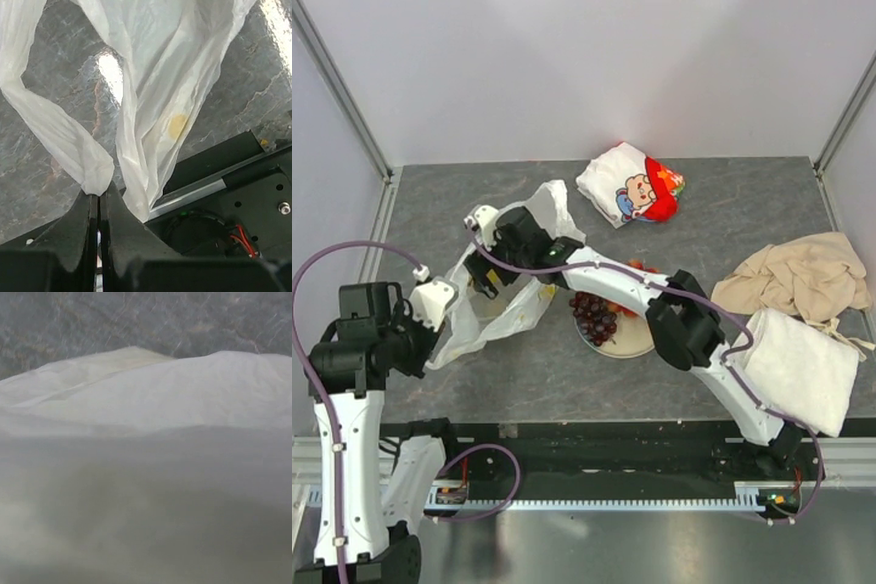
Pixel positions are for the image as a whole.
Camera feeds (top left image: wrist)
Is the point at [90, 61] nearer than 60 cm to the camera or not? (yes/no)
yes

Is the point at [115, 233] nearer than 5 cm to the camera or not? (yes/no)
no

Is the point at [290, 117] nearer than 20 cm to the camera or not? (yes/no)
no

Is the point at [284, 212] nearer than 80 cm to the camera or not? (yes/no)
yes

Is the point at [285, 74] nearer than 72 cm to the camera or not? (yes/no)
yes

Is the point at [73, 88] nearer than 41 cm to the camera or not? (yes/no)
yes

